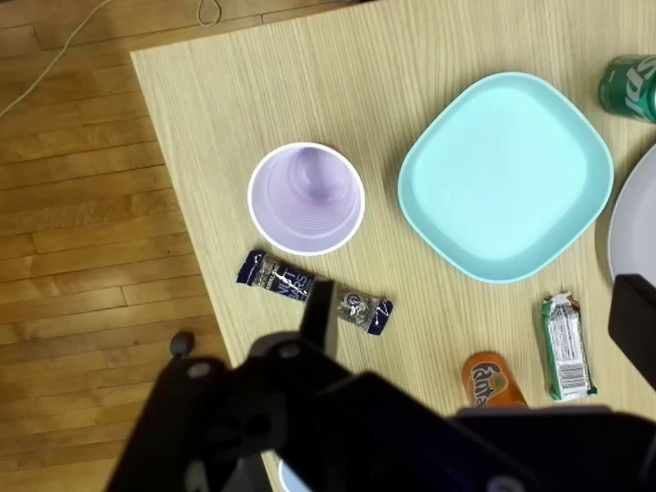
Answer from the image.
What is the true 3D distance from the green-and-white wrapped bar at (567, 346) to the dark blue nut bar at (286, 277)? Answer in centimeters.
31.0 centimetres
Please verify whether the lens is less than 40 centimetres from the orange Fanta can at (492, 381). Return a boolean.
False
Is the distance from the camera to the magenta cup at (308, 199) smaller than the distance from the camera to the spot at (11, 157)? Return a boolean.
True
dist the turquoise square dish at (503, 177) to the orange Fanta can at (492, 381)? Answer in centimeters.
21.1 centimetres
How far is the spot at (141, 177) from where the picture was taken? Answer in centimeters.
129.3 centimetres
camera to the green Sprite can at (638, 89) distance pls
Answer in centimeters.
40.0 centimetres
